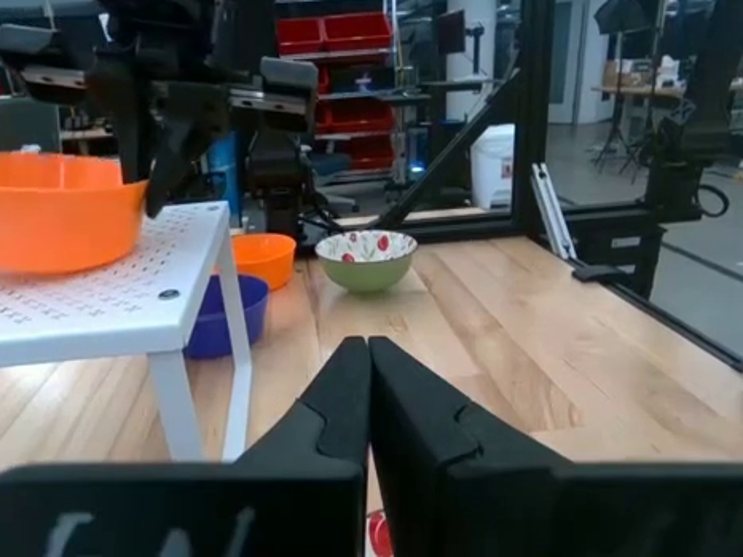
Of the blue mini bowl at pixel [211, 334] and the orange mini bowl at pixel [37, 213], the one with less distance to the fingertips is the orange mini bowl.
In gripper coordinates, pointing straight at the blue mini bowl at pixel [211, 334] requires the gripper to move down.
